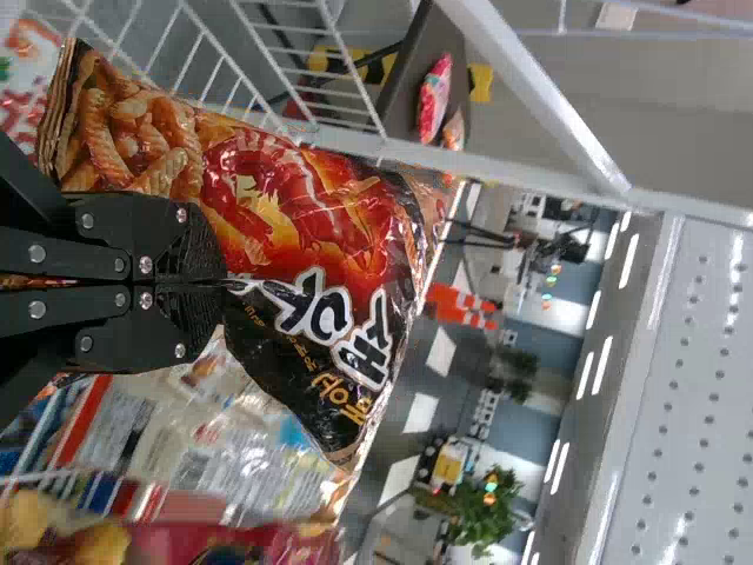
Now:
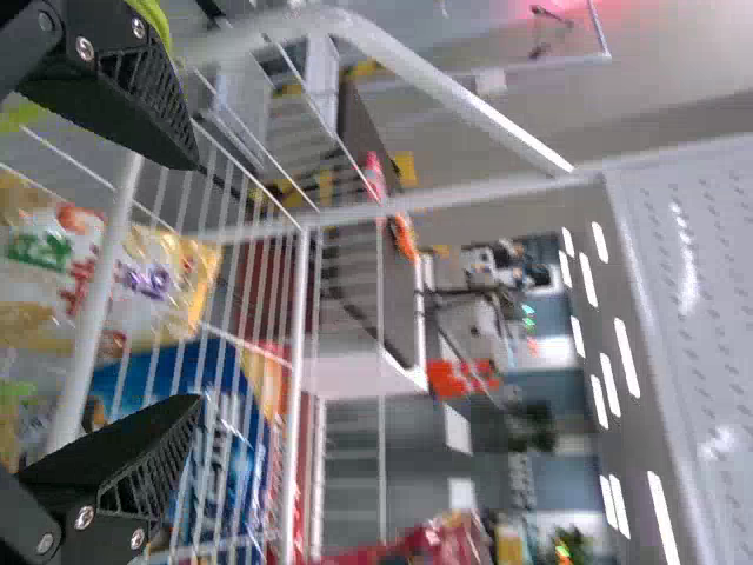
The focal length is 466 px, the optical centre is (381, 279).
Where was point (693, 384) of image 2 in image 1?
[633, 509]
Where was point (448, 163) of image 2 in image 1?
hidden
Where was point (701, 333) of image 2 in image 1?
[674, 457]
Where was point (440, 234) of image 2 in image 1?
hidden
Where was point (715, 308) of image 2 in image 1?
[707, 436]
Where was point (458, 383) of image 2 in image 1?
[457, 312]
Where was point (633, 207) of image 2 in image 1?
[675, 271]
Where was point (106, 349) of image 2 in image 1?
hidden
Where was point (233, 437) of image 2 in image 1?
hidden
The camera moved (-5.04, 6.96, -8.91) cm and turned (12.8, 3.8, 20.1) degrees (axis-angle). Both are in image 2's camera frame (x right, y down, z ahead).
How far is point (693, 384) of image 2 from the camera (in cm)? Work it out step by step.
Same point in image 1: (633, 509)
Lens distortion: small
Without the rotation = (633, 509) rotated by (-12.8, -3.8, -20.1) degrees = (709, 530)
Shift in y = 530 − 384 = 146 px
Pixels from centre = 530 − 279 = 251 px
Depth = (focal length × move down − pixels from centre × move ahead) / shift = (466 × 6.96 − 251 × (-8.91)) / 146 = (3243.36 − (-2236.41)) / 146 = 5479.77 / 146 = 37.5 cm
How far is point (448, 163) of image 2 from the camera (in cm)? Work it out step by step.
Same point in image 1: hidden, so can't triangulate
Estimated depth ≈ 197.4 cm
